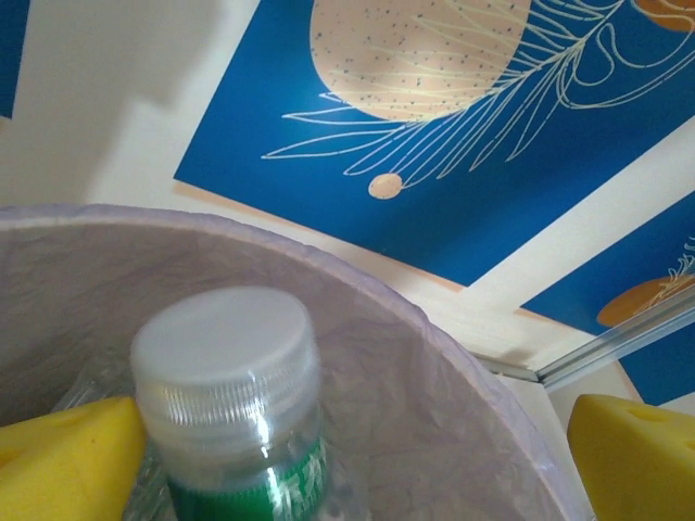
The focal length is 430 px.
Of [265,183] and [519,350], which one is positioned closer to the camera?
[265,183]

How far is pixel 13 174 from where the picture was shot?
363 mm

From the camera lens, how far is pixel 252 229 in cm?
15.7

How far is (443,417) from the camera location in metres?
0.182

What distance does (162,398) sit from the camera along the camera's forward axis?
9.0cm

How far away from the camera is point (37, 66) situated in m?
0.304

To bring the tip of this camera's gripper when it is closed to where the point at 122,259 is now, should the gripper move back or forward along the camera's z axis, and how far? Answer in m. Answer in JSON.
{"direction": "forward", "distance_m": 0.044}

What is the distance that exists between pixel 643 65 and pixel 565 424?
69.7cm

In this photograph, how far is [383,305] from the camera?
173 mm

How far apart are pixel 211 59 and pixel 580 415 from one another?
0.332 metres

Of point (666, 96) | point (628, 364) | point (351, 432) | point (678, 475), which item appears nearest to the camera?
point (678, 475)

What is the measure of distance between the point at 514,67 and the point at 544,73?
0.102 feet

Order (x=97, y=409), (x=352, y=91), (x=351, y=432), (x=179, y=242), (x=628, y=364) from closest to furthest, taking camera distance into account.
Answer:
(x=97, y=409)
(x=179, y=242)
(x=351, y=432)
(x=352, y=91)
(x=628, y=364)

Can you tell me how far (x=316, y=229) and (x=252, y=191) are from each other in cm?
8.7

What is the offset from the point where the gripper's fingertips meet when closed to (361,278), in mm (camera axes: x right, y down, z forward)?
(4, -27, 80)

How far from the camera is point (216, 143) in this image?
1.231 feet

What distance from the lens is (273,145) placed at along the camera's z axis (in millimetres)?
387

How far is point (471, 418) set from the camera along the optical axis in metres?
0.176

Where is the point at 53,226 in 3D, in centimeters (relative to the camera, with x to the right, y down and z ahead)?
(-8.2, -0.9, 11.7)

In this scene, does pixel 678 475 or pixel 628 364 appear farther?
pixel 628 364

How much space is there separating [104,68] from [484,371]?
33.1 cm

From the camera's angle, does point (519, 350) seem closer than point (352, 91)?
No

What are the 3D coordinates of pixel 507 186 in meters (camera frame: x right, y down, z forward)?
(0.177, -0.082, 0.471)

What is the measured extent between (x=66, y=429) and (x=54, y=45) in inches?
12.73

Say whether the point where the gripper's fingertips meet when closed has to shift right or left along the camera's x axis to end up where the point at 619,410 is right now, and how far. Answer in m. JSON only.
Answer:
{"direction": "right", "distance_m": 0.050}

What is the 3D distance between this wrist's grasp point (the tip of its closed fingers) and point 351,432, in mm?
127

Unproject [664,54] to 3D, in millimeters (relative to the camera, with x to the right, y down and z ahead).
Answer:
(281, -182, 376)
